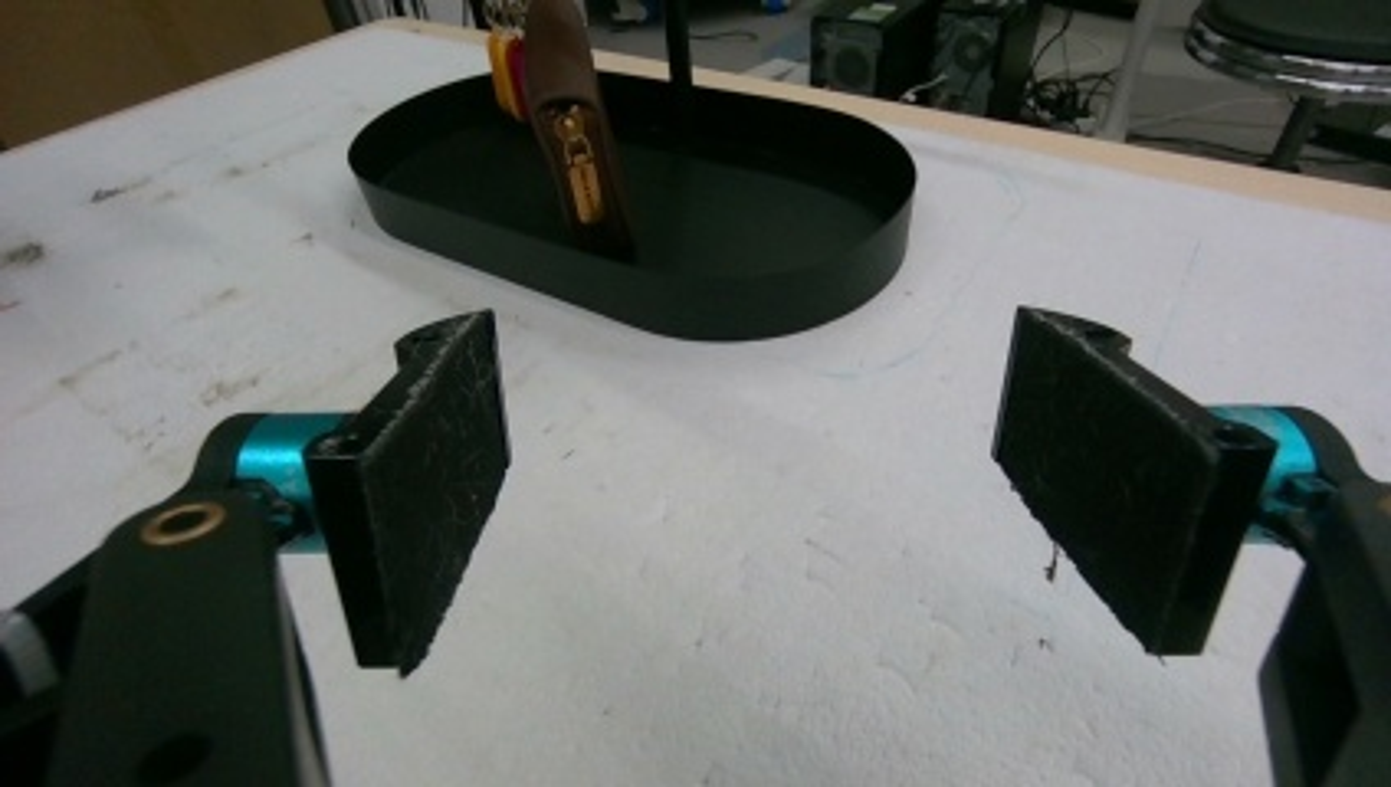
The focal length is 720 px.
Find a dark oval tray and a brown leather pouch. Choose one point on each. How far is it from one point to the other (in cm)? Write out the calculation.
Dark oval tray: pixel (769, 181), depth ~ 35.9 cm
Brown leather pouch: pixel (572, 129), depth ~ 25.4 cm
Difference across the image ~ 8.2 cm
Depth difference = 35.9 - 25.4 = 10.5 cm
Total distance = sqrt(difference across the image**2 + depth difference**2) = sqrt(8.2**2 + 10.5**2) = 13.3 cm
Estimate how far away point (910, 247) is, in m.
0.31
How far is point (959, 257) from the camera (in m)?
0.30
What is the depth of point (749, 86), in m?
0.50
